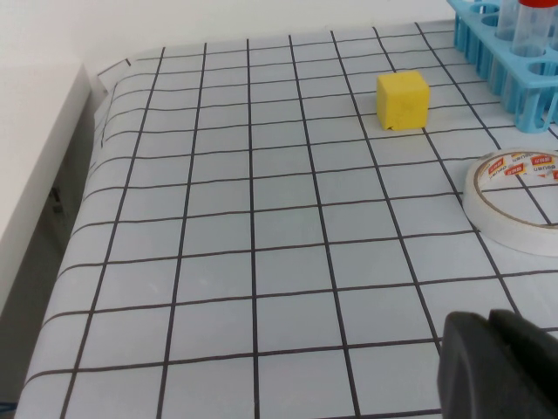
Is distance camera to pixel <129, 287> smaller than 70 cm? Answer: Yes
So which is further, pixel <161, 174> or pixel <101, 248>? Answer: Pixel <161, 174>
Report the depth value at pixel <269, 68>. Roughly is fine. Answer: Around 57 cm
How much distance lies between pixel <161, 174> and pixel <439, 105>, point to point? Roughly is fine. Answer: Around 26 cm
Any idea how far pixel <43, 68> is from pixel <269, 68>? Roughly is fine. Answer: Around 28 cm
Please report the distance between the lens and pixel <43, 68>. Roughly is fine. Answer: Around 63 cm
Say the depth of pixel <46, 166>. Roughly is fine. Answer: Around 49 cm
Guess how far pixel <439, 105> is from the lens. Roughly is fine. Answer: Around 49 cm
